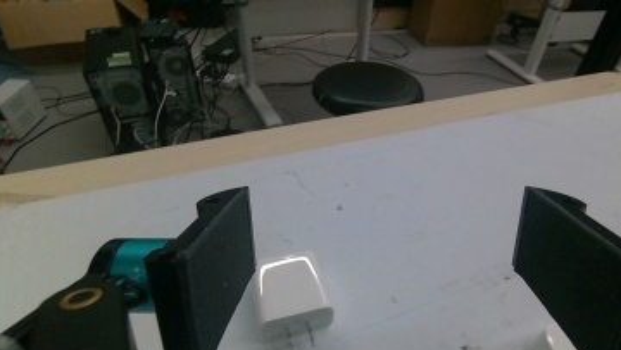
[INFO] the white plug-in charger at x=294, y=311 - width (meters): 0.043
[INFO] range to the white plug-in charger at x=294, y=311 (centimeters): 23.2
